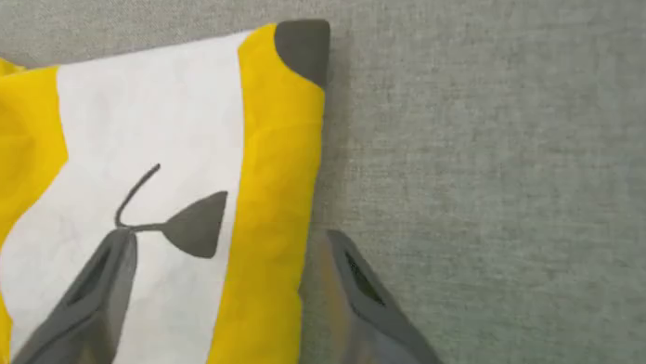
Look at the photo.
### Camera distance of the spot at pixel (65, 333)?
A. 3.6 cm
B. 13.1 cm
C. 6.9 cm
C. 6.9 cm

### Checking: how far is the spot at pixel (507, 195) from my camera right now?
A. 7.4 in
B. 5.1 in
B. 5.1 in

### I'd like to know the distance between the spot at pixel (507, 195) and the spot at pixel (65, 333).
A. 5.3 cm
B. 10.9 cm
B. 10.9 cm

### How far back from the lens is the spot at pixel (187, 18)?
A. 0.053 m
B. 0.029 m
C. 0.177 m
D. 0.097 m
C. 0.177 m

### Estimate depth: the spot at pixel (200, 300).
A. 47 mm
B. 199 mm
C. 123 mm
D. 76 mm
C. 123 mm

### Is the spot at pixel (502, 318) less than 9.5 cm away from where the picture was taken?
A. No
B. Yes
A. No

